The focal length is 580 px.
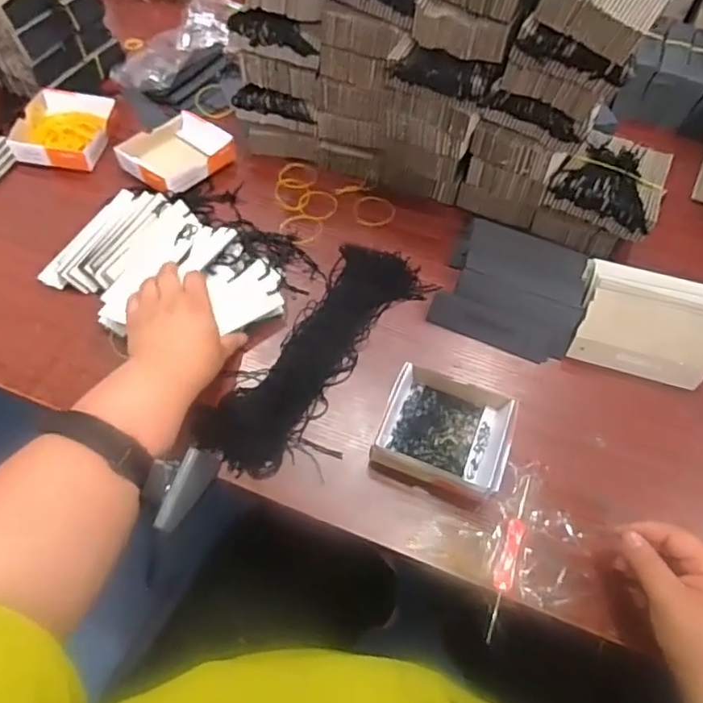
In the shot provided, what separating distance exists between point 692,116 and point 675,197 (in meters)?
0.12

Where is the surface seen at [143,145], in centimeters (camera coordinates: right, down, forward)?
(-26.5, -26.1, 74.2)

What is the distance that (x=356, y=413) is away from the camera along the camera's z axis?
0.56 meters

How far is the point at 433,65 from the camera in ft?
1.95

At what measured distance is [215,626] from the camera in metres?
0.60

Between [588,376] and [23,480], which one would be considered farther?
[588,376]

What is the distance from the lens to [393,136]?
0.69 metres

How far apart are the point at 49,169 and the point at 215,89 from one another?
255 mm

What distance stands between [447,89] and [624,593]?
19.65 inches

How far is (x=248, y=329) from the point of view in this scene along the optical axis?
0.61m

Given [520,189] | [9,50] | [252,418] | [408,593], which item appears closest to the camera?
[252,418]

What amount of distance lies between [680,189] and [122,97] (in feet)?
2.51

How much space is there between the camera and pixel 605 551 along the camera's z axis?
489 millimetres

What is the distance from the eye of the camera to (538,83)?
58.6cm

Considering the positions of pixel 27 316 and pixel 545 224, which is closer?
pixel 27 316

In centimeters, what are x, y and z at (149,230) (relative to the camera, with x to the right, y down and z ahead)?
(-22.5, -13.4, 64.2)

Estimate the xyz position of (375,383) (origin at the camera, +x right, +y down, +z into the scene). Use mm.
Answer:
(23, 33, 577)

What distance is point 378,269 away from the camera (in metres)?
0.66

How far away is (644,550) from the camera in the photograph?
0.44 meters

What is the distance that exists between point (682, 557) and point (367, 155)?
0.55m

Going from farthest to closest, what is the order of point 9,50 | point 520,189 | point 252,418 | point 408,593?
1. point 9,50
2. point 520,189
3. point 408,593
4. point 252,418

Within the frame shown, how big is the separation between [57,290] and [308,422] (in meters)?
0.32

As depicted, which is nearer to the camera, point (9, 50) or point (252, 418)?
point (252, 418)
